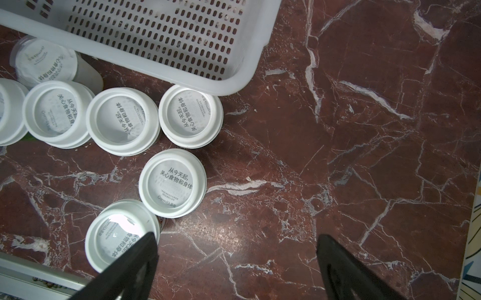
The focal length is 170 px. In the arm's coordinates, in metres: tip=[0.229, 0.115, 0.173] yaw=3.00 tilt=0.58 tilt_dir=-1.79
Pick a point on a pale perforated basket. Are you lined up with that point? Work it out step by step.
Pale perforated basket: pixel (194, 43)
Going straight down, the gripper lands at: (232, 196)
Offset right in the image ~ -0.062 m
Offset up in the image ~ 0.221 m
Image right, in the arm's axes = (cos(yaw), sin(yaw)) = (cos(3.00), sin(3.00)) = (-0.990, 0.141)
Image up, in the arm's axes = (-sin(yaw), cos(yaw)) = (-0.141, -0.990)
Move = offset right * image right + offset up * image up = -0.062 * (-0.990, 0.141) + 0.221 * (-0.141, -0.990) = (0.030, -0.228) m
New position = tip + move = (0.229, 0.115) + (0.030, -0.228) = (0.259, -0.113) m
Length of the move = sqrt(0.030**2 + (-0.228)**2) = 0.230 m
Lined up (within 0.02 m)? 0.230 >= 0.02, so no
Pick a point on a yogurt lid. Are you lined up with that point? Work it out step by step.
Yogurt lid: pixel (191, 111)
Going straight down, the gripper lands at: (232, 196)
Offset right in the image ~ -0.051 m
Offset up in the image ~ 0.101 m
Image right, in the arm's axes = (cos(yaw), sin(yaw)) = (cos(3.00), sin(3.00)) = (-0.990, 0.141)
Image up, in the arm's axes = (-sin(yaw), cos(yaw)) = (-0.141, -0.990)
Move = offset right * image right + offset up * image up = -0.051 * (-0.990, 0.141) + 0.101 * (-0.141, -0.990) = (0.036, -0.107) m
New position = tip + move = (0.229, 0.115) + (0.036, -0.107) = (0.265, 0.008) m
Length of the move = sqrt(0.036**2 + (-0.107)**2) = 0.113 m
Lined up (within 0.02 m)? 0.113 >= 0.02, so no
